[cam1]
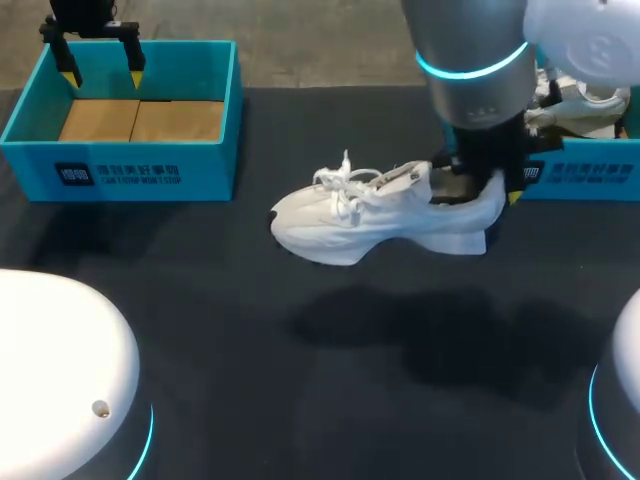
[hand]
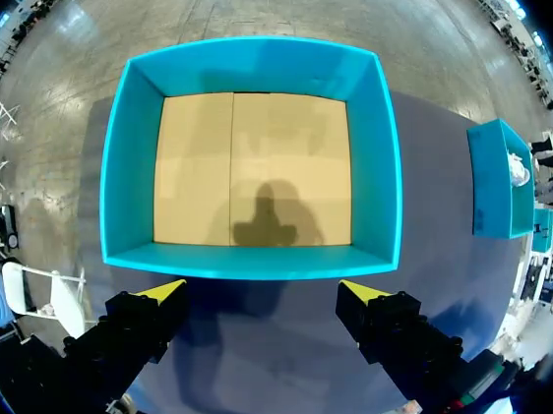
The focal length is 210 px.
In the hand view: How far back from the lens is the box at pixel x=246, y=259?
26.1 cm
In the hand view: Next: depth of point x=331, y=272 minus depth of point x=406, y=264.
-15.3 cm
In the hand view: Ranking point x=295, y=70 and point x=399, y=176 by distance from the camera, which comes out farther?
point x=295, y=70
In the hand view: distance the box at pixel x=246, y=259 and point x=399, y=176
21.7 cm
